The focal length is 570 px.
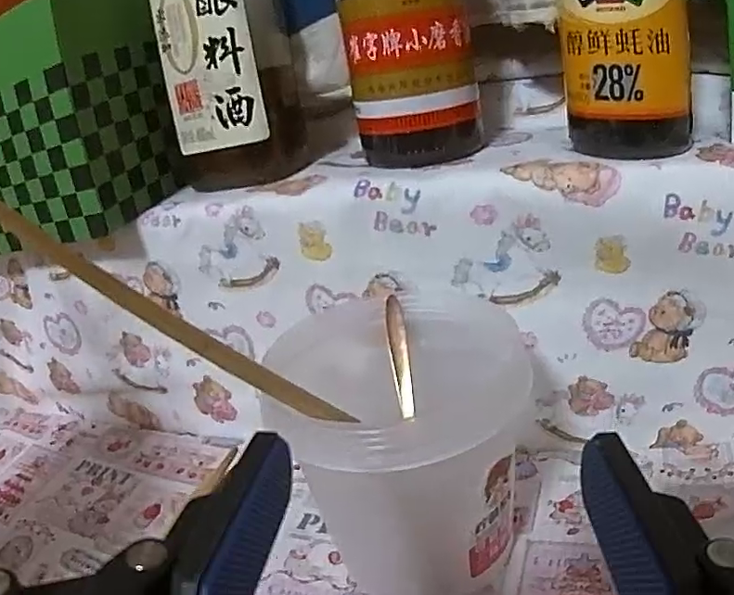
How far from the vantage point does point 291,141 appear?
0.962 feet

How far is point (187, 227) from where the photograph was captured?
0.279 metres

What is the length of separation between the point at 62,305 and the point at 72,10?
0.605 ft

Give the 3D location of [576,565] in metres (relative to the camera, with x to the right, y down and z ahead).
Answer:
(0.085, 0.113, 0.207)

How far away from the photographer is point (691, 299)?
0.721 feet

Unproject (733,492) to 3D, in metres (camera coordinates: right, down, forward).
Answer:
(0.169, 0.093, 0.214)

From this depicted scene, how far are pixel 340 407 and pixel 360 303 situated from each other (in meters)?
0.064

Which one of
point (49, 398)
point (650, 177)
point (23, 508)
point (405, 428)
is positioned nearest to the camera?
point (405, 428)

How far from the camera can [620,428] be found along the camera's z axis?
260mm

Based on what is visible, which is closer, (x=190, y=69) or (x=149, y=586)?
(x=149, y=586)

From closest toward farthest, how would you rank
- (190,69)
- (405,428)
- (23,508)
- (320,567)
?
(405,428), (320,567), (190,69), (23,508)

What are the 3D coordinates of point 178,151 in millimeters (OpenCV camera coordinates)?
(-112, -84, 313)

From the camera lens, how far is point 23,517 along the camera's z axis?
0.949 ft

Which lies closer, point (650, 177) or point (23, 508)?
point (650, 177)

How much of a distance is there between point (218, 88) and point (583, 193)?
0.607 ft

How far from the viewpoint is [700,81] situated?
0.843 feet

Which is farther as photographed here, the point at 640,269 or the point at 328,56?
the point at 328,56

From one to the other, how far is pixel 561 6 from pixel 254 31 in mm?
147

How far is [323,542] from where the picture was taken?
25.1cm

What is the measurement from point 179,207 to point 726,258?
0.860 ft

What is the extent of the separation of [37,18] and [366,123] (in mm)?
178

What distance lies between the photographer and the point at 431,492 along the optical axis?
0.564 feet

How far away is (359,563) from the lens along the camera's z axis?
209mm
